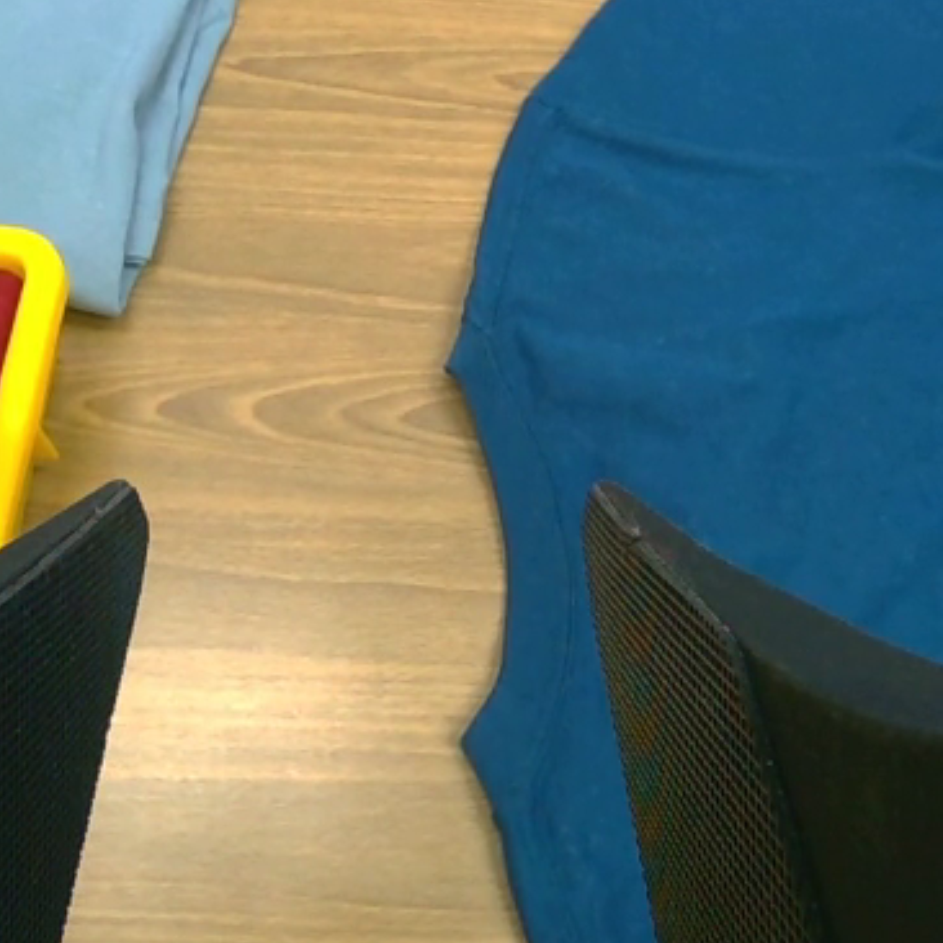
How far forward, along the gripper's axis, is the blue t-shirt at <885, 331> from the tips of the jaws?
20.4cm.
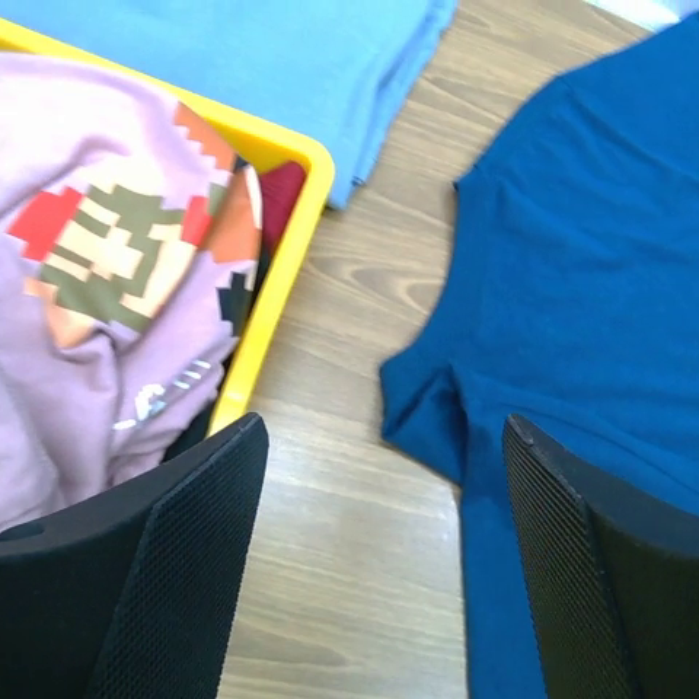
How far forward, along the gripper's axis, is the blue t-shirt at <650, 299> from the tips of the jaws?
20.5cm.
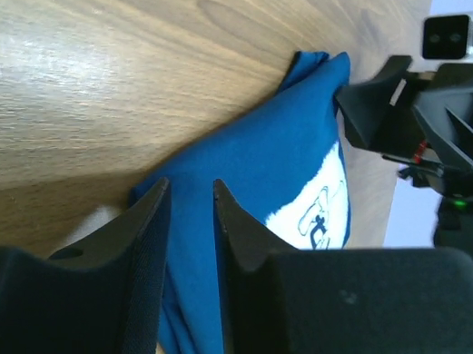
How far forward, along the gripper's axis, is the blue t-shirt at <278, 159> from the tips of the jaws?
4.9cm.
